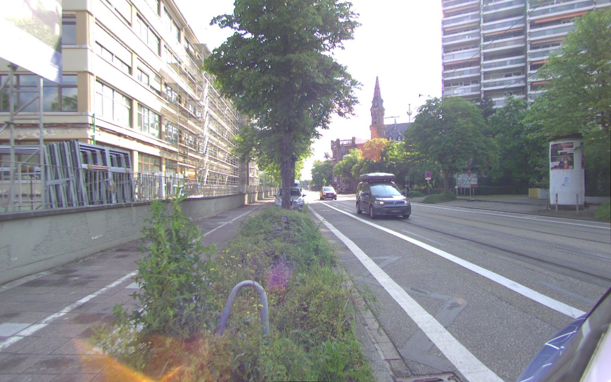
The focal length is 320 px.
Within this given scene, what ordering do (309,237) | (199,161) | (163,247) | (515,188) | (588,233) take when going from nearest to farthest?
1. (309,237)
2. (163,247)
3. (588,233)
4. (515,188)
5. (199,161)

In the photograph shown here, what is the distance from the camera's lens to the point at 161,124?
32.4 m

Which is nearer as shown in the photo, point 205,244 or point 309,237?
point 309,237

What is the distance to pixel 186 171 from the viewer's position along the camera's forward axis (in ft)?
126

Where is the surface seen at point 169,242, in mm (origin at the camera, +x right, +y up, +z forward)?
(-3546, -1428, 8499)

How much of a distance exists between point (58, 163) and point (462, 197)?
36454 mm

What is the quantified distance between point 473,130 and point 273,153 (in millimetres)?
30773

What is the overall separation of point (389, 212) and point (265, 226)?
8.64 meters

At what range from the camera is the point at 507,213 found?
17.2m

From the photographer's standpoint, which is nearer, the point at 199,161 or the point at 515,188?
the point at 515,188

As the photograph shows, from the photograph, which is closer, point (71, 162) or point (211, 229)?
point (71, 162)

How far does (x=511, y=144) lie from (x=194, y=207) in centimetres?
3746

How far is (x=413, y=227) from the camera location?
37.5ft

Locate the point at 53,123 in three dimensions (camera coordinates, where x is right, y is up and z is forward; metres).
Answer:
(-15.94, 3.98, 20.32)

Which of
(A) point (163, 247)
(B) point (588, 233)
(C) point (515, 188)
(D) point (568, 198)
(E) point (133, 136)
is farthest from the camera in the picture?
(C) point (515, 188)

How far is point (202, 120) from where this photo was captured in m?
41.4

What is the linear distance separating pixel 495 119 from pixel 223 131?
4300 cm

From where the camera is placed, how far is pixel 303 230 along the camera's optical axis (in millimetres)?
7219

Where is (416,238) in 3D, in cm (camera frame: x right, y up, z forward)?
(320, -137, 882)

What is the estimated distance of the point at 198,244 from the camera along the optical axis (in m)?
8.25

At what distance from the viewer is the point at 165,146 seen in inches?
1265

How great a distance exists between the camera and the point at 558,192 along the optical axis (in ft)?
59.4

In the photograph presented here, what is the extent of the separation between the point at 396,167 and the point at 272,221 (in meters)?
54.3
